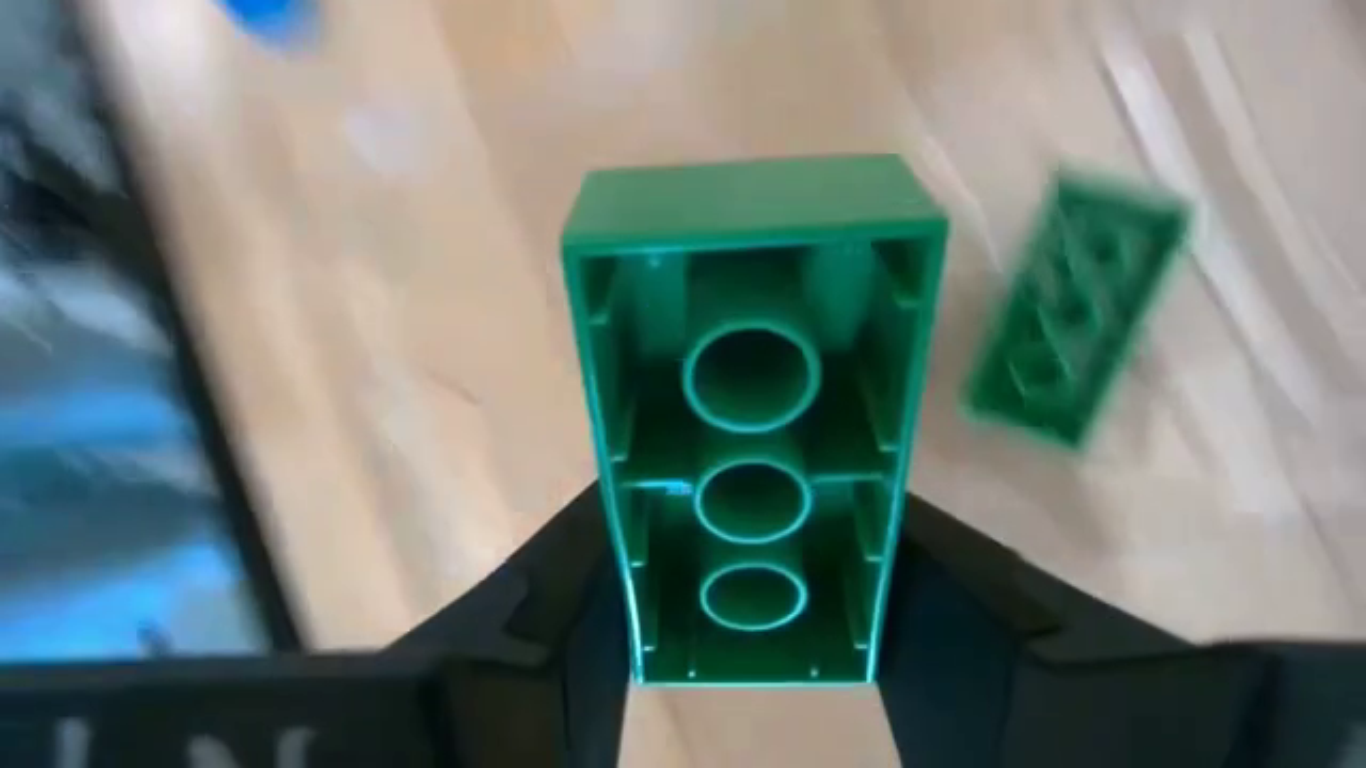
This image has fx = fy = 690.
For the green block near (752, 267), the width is 3.1 centimeters.
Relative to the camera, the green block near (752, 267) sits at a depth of 6.9 centimeters.
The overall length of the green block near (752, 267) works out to 6.4 centimeters.
